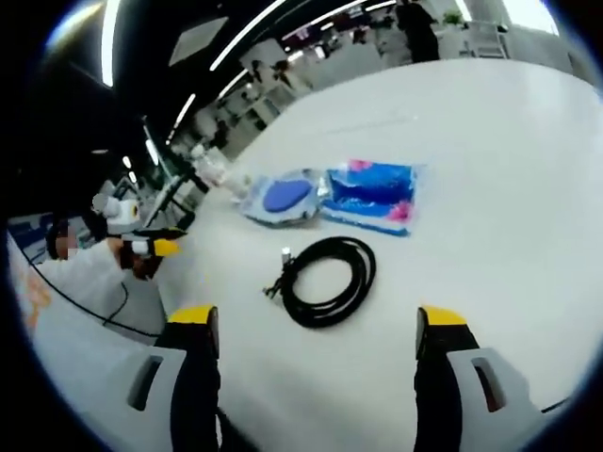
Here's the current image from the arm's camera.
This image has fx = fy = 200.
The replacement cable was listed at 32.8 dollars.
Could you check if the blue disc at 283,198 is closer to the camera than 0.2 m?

nope

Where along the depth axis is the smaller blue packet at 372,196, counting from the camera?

The camera is 0.237 m from the smaller blue packet at 372,196.

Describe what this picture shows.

A wrist camera view shows two gripper fingers with yellow tips over a white table holding a coiled black cable and shiny blue packets, with a bright office-like room behind.

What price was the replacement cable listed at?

It was listed at 32.8 dollars.

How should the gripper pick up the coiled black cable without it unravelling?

Pinch all the loops together.

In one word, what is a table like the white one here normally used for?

Working

